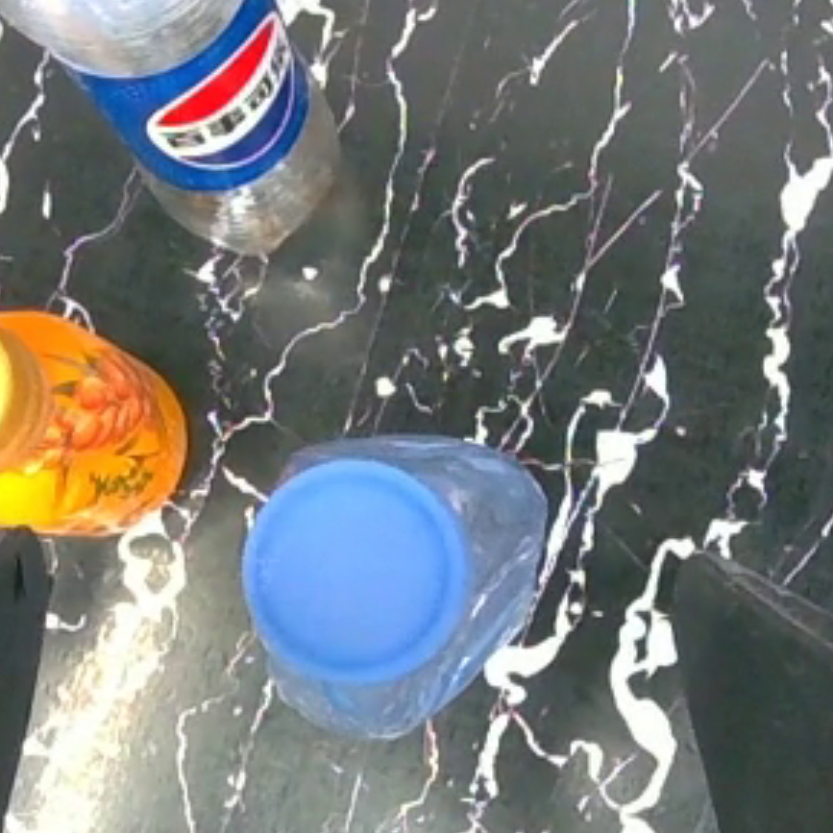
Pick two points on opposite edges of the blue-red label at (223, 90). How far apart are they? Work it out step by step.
Real size ~ 4.9 cm
Opposite edges: (131, 145), (290, 51)
Size in pixels = sqrt((290 - 131)**2 + (145 - 51)**2) = 185 px
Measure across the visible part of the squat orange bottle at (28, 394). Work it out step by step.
Real size ~ 6.0 cm
Opposite edges: (28, 312), (28, 526)
Size in pixels = 526 - 312 = 214 px
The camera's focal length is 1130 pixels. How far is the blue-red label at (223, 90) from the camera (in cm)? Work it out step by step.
Depth = focal length * real size / size in pixels = 1130 * 4.9 / 185 = 29.9 cm
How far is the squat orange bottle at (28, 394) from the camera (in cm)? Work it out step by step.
Depth = focal length * real size / size in pixels = 1130 * 6.0 / 214 = 31.7 cm
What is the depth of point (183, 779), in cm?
37.6
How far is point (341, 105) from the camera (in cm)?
40.5
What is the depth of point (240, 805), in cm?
37.3
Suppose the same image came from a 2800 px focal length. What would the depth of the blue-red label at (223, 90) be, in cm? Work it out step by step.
Depth = focal length * real size / size in pixels = 2800 * 4.9 / 185 = 74.2 cm
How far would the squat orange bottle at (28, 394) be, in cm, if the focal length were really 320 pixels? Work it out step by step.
Depth = focal length * real size / size in pixels = 320 * 6.0 / 214 = 9.0 cm
